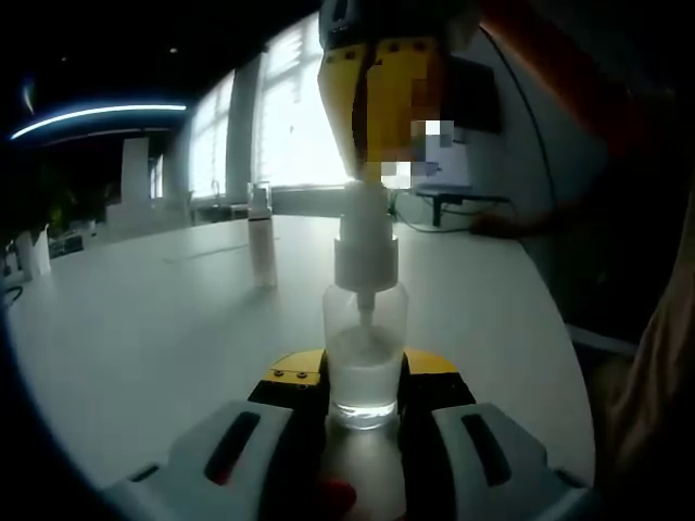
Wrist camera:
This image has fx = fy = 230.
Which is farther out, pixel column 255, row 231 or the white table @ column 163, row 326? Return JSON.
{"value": "pixel column 255, row 231"}
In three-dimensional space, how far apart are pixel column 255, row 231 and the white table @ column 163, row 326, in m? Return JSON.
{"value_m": 0.14}
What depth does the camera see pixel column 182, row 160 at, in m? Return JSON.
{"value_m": 2.92}
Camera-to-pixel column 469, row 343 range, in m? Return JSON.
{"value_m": 0.15}
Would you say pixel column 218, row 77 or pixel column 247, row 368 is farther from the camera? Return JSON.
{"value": "pixel column 218, row 77"}
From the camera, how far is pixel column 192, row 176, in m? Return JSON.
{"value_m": 2.80}
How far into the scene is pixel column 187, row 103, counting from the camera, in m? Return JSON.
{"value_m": 2.58}
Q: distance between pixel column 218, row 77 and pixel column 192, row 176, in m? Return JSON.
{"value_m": 1.59}
